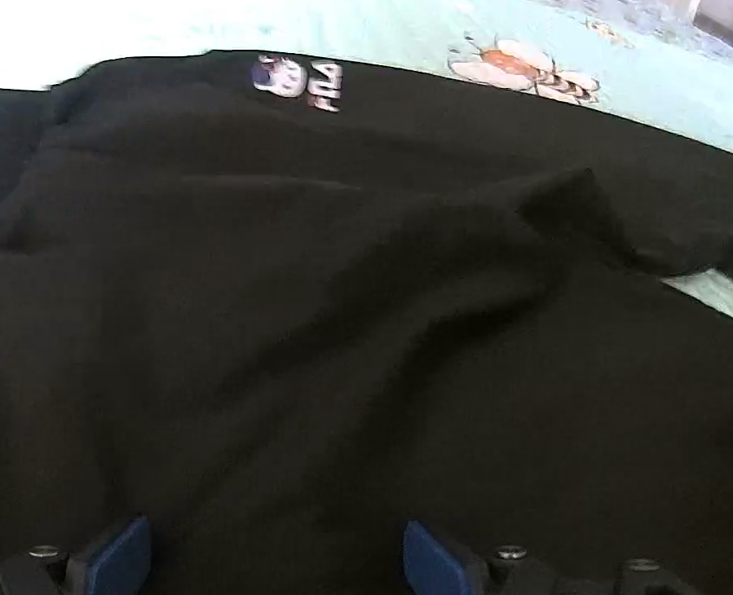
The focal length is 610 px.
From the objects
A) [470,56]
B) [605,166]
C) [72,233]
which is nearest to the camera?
[72,233]

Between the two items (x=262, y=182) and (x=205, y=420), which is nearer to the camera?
(x=205, y=420)

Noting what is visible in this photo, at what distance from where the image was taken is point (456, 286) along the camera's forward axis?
0.204 m

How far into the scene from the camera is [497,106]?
356 millimetres

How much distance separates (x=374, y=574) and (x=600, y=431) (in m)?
0.089

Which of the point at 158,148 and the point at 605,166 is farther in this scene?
the point at 605,166

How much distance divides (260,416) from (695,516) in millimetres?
139

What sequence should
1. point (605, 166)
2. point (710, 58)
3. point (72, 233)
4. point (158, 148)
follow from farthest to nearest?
1. point (710, 58)
2. point (605, 166)
3. point (158, 148)
4. point (72, 233)

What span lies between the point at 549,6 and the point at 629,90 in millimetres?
285

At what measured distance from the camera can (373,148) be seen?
277 millimetres

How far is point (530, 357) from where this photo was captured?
19.8 cm

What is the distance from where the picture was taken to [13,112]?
25.8cm

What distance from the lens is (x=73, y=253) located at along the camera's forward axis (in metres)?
0.183

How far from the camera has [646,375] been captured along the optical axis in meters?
0.204

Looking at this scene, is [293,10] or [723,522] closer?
[723,522]

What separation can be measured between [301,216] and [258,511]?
10.0 cm

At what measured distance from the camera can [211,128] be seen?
262mm

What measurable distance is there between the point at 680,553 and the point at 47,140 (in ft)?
0.982

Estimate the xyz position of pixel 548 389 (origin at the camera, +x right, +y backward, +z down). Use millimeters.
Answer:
(60, -190, 28)

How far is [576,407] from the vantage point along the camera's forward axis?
186 millimetres

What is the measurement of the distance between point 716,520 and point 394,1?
54.4cm

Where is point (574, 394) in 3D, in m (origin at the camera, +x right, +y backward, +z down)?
(0.069, -0.190, 0.030)

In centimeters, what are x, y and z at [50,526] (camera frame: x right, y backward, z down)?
(-7.6, -12.4, 5.4)
